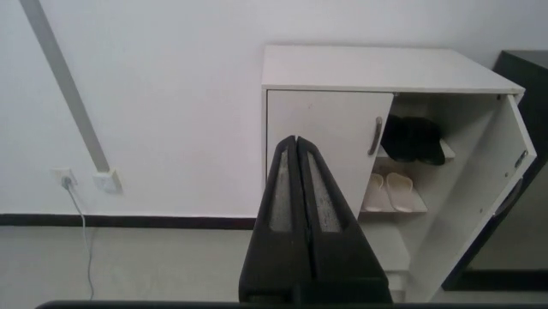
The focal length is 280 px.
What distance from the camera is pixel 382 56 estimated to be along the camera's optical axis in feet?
1.999

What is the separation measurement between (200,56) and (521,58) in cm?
74.9

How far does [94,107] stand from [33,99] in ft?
0.524

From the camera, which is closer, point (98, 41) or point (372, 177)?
point (98, 41)

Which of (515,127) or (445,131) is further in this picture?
(445,131)

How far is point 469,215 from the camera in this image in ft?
2.091

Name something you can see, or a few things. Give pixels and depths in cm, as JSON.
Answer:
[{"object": "cabinet", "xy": [385, 69], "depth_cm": 54.0}]

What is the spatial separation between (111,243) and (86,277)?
0.129m

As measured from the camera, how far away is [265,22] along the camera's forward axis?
2.123 feet

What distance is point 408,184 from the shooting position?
32.09 inches

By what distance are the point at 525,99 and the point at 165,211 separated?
1082mm

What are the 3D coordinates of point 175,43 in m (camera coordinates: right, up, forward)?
(-0.236, 0.277, 0.671)

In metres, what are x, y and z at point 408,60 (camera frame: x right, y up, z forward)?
(0.288, 0.209, 0.593)

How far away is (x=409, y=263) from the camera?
2.798 feet

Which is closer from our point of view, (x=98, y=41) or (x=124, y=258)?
(x=98, y=41)

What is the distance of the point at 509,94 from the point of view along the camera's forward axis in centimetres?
49.7

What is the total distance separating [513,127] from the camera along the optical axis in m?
0.506

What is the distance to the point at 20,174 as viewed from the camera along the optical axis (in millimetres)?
909
